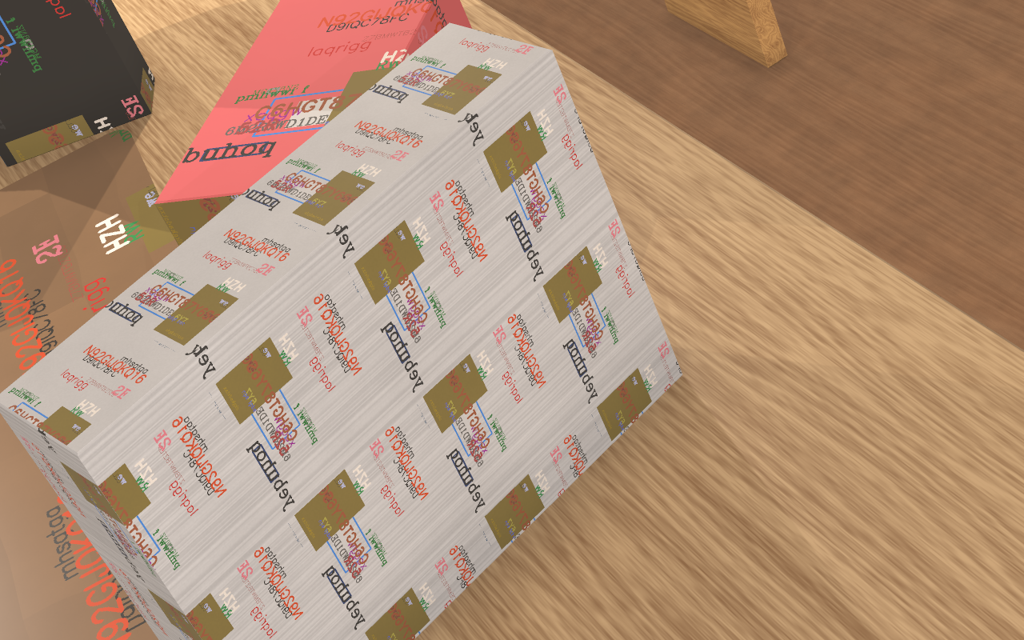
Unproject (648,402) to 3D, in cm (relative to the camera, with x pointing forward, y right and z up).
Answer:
(80.5, 5.5, -3.3)

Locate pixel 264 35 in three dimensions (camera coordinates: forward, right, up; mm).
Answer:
(1028, -128, 147)

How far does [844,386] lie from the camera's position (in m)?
0.78

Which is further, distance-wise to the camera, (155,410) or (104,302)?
(104,302)

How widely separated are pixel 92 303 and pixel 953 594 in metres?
0.50

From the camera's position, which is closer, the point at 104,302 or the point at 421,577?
the point at 421,577

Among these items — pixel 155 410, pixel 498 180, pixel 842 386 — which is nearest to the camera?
pixel 155 410

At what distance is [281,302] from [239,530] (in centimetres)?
8.1

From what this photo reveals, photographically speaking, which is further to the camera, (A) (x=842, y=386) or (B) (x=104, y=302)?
(B) (x=104, y=302)

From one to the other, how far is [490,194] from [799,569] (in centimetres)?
17.4

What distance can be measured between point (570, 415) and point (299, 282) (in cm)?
15.0

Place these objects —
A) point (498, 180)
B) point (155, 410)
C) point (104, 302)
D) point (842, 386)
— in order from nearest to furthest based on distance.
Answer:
point (155, 410)
point (498, 180)
point (842, 386)
point (104, 302)

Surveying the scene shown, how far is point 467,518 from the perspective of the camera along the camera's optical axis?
0.75 metres

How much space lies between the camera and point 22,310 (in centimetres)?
103.2

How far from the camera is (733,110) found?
2.51 meters

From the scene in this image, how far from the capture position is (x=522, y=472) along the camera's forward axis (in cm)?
76.7

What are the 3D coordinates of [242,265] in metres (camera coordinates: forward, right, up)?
(0.679, -0.092, 0.019)

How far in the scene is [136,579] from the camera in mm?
698

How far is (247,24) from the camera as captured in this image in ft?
3.90

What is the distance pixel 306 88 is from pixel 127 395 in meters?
0.35

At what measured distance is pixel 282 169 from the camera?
718mm

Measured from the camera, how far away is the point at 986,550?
2.266 feet

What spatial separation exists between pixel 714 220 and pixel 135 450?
13.09 inches
